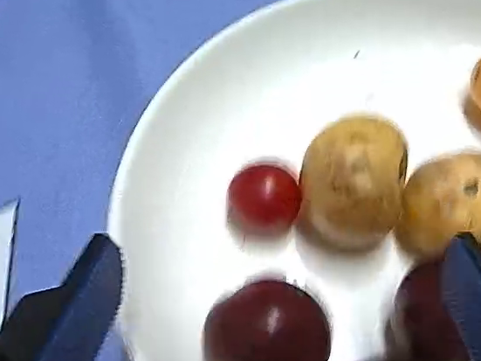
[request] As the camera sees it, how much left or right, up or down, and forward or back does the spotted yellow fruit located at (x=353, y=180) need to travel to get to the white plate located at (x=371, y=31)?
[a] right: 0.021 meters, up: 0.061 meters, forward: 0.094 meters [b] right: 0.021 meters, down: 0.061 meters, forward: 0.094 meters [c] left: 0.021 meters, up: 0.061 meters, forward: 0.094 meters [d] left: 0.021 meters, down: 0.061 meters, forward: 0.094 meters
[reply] a
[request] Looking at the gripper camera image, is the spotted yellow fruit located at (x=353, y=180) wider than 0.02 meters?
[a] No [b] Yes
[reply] b
